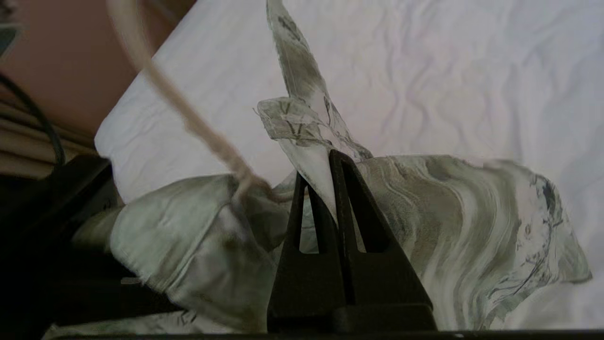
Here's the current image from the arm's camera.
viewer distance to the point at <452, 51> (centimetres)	49.9
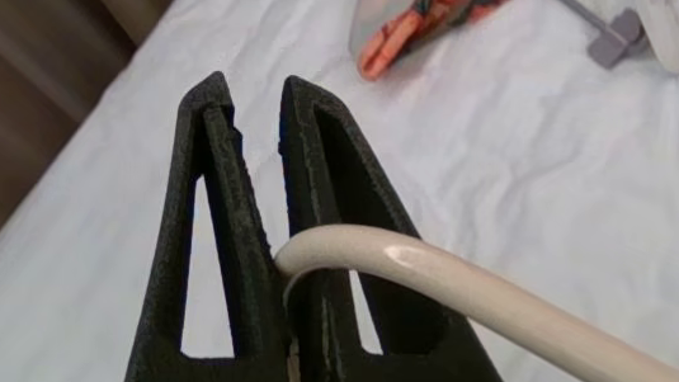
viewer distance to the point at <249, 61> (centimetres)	94.1
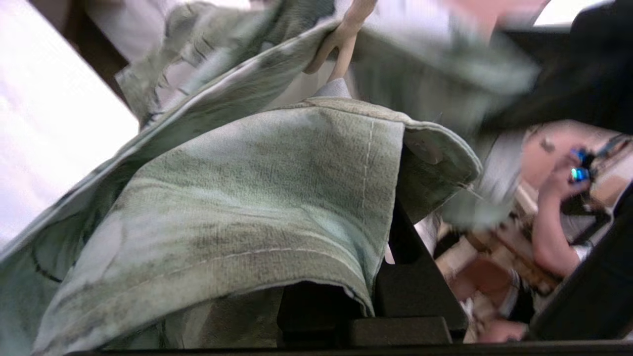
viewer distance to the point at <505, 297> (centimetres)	151.1
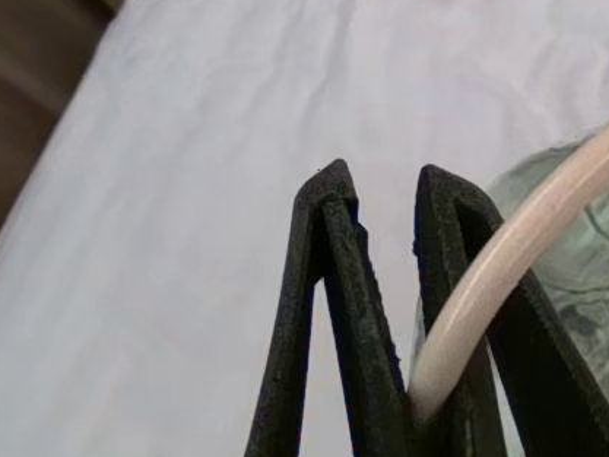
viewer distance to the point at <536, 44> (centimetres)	71.8
